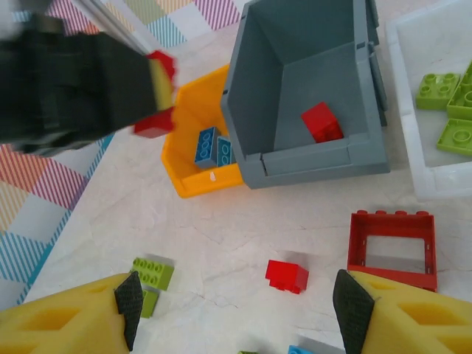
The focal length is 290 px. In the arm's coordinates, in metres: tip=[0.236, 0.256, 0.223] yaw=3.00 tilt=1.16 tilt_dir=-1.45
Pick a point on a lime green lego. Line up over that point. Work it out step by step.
Lime green lego: pixel (155, 273)
Where the gripper would land: (369, 347)
Error right in the image ≈ -0.241 m
Error up in the image ≈ 0.098 m
Image right, in the arm's axes = (cos(yaw), sin(yaw)) = (cos(3.00), sin(3.00)) = (-0.990, 0.141)
Image up, in the arm's axes = (-sin(yaw), cos(yaw)) = (-0.141, -0.990)
Move = error right * image right + error up * image up = -0.241 * (-0.990, 0.141) + 0.098 * (-0.141, -0.990) = (0.225, -0.131) m
Target = tip + move = (0.236, 0.256) + (0.225, -0.131) = (0.461, 0.125) m
Distance to move = sqrt(0.225^2 + (-0.131)^2) = 0.260 m
Lined up already (within 0.02 m)? 0.260 >= 0.02, so no
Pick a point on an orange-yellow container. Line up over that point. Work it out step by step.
Orange-yellow container: pixel (197, 110)
Where the gripper would land: (369, 347)
Error right in the image ≈ -0.171 m
Error up in the image ≈ 0.348 m
Image right, in the arm's axes = (cos(yaw), sin(yaw)) = (cos(3.00), sin(3.00)) = (-0.990, 0.141)
Image up, in the arm's axes = (-sin(yaw), cos(yaw)) = (-0.141, -0.990)
Move = error right * image right + error up * image up = -0.171 * (-0.990, 0.141) + 0.348 * (-0.141, -0.990) = (0.120, -0.369) m
Target = tip + move = (0.236, 0.256) + (0.120, -0.369) = (0.356, -0.113) m
Distance to move = sqrt(0.120^2 + (-0.369)^2) = 0.388 m
Lined up already (within 0.02 m)? 0.388 >= 0.02, so no
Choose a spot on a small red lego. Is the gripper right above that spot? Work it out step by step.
Small red lego: pixel (320, 121)
Where the gripper would land: (369, 347)
Error right in the image ≈ 0.014 m (as if seen from straight overhead; perspective puts the point's pixel left of the landing spot)
Error up in the image ≈ 0.223 m
Image right, in the arm's axes = (cos(yaw), sin(yaw)) = (cos(3.00), sin(3.00)) = (-0.990, 0.141)
Image up, in the arm's axes = (-sin(yaw), cos(yaw)) = (-0.141, -0.990)
Move = error right * image right + error up * image up = 0.014 * (-0.990, 0.141) + 0.223 * (-0.141, -0.990) = (-0.045, -0.219) m
Target = tip + move = (0.236, 0.256) + (-0.045, -0.219) = (0.191, 0.037) m
Distance to move = sqrt((-0.045)^2 + (-0.219)^2) = 0.224 m
Lined up (within 0.02 m)? 0.224 >= 0.02, so no
